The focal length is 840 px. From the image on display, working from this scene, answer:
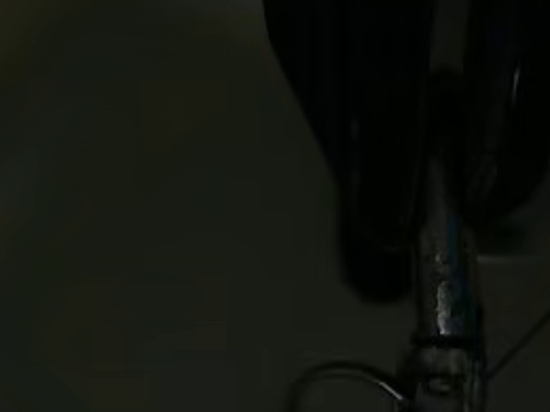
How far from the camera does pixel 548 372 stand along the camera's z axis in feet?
2.063

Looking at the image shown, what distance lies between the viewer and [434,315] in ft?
0.319

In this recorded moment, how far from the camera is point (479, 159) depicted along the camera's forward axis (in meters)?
0.086

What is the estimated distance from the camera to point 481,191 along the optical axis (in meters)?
0.089
